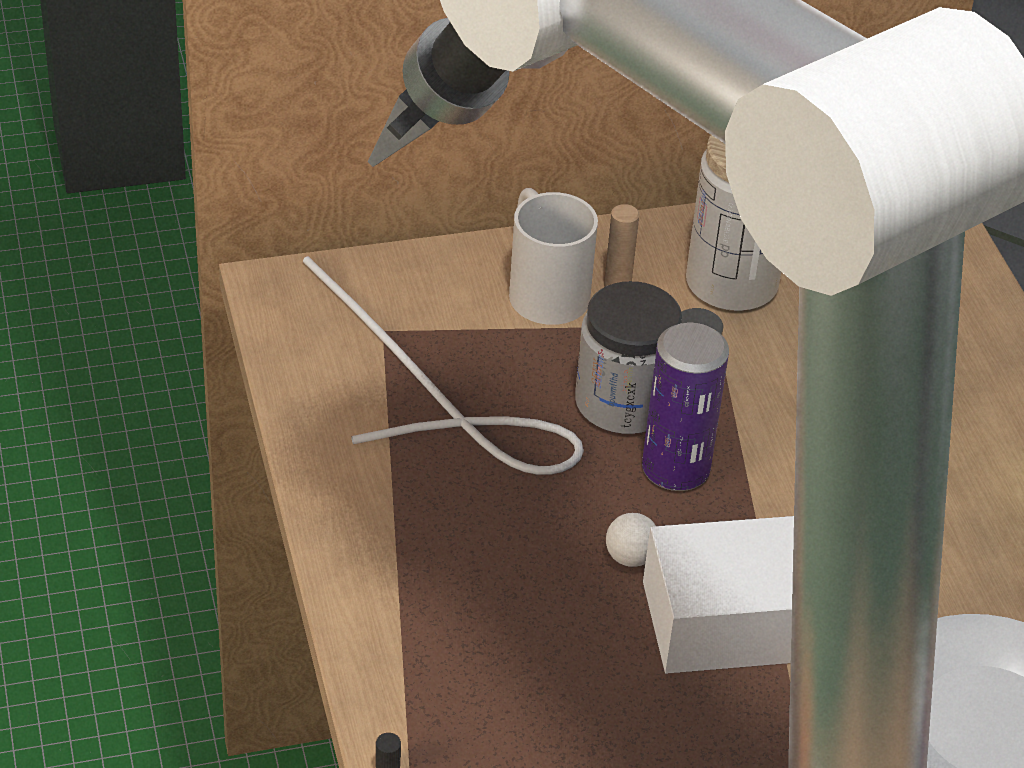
Tell me how far it is between the cap at (x=388, y=751) and the jar at (x=621, y=353). Report lengths in meters.
Answer:
approx. 0.38m
Need depth of the jar at (x=621, y=353) from the camera. Report lengths in meters.
Answer:
approx. 1.78m
Depth order question: does the mug at (x=552, y=257) come after the cap at (x=388, y=751) going away from the camera? Write 1 for yes and 0 for no.
Answer:
1
Find the real distance, not the image one, between the mug at (x=552, y=257) and the point at (x=707, y=564). Report lengths in meters.
Answer:
approx. 0.33m
